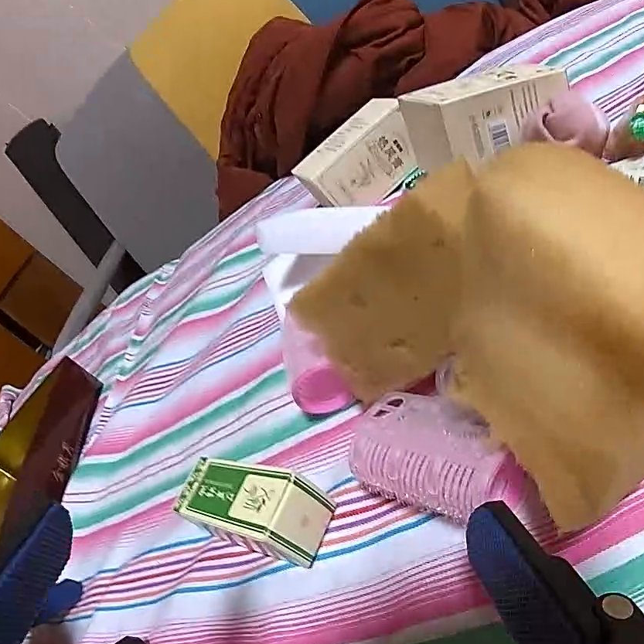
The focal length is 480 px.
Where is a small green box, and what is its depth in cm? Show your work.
Pixel: (264, 508)
Opposite edges: (240, 544), (270, 467)
Span in the image = sqrt((270 - 240)^2 + (544 - 467)^2) = 83 px
Actual span: about 3.3 cm
Depth = focal length * actual span / span in the image = 480 * 3.3 / 83 = 19.1 cm
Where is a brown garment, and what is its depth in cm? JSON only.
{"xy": [302, 79], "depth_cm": 39.5}
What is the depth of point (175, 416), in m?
0.344
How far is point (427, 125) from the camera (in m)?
0.227
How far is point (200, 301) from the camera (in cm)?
41.9
